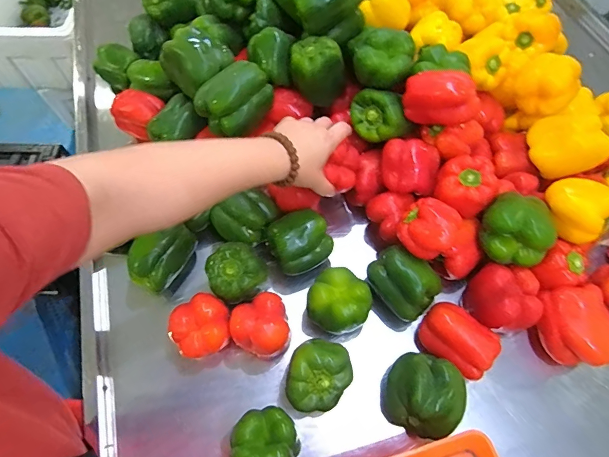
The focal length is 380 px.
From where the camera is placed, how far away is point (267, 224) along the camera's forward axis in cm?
55.4

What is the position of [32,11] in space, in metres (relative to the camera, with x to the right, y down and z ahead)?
(-1.107, -0.882, 1.558)

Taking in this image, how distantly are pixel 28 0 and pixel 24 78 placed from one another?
1.239ft

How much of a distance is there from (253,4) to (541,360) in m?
0.72

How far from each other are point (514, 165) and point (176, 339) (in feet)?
1.79

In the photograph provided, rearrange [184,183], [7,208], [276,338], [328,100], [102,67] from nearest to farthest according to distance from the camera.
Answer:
1. [7,208]
2. [184,183]
3. [276,338]
4. [328,100]
5. [102,67]

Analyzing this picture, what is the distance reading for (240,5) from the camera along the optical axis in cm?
65.3

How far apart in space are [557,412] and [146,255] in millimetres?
579

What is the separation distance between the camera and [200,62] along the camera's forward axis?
60.6 cm

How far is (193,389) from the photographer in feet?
1.68

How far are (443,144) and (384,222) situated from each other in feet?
0.46

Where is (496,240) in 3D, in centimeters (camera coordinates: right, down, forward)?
(24.7, 1.5, 49.3)

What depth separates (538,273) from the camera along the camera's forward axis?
0.51 metres

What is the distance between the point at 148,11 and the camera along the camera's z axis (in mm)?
731

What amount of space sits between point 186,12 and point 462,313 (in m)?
0.70

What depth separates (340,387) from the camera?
0.45 m

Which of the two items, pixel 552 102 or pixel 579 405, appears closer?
pixel 579 405

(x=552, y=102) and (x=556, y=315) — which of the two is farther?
(x=552, y=102)

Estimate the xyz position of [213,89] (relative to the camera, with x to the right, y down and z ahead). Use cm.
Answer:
(-13.3, -20.4, 56.3)

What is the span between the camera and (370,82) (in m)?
0.55

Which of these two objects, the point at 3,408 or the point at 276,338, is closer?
the point at 3,408

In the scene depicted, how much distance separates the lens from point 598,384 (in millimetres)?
509

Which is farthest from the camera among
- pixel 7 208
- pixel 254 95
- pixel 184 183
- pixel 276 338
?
pixel 254 95
